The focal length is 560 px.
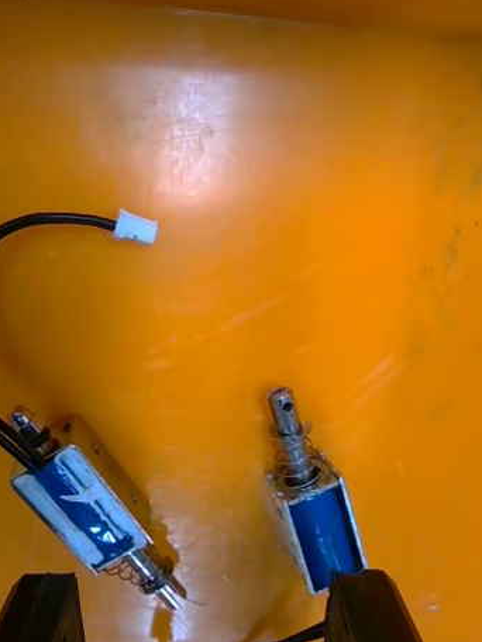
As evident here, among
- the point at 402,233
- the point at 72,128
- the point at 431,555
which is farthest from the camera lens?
the point at 431,555

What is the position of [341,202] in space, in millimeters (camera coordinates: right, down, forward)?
(22, -26, 121)

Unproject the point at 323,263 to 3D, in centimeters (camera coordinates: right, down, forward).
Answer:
(1.8, -1.2, 12.4)

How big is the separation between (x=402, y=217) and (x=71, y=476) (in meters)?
0.090

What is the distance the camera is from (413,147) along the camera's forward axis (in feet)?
0.399

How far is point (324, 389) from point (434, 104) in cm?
6.7

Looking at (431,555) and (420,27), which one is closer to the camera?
(420,27)

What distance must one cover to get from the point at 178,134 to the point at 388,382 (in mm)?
75

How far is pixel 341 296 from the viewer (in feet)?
0.415

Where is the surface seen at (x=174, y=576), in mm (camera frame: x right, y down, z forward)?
(-16, 62, 132)

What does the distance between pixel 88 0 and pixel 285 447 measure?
0.098 meters

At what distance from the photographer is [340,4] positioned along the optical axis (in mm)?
102

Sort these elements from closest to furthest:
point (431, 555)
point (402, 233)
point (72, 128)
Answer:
1. point (72, 128)
2. point (402, 233)
3. point (431, 555)

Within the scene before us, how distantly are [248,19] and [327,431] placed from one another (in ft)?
0.301

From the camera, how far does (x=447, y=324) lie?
0.135m

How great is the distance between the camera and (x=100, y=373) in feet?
0.387

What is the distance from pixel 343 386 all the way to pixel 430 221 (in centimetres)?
4.2

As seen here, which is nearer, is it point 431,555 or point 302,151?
point 302,151

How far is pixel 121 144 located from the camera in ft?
0.351

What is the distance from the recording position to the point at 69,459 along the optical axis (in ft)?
0.351

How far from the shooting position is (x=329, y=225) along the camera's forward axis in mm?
122

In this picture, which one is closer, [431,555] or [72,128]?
[72,128]

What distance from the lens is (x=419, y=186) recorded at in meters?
0.124
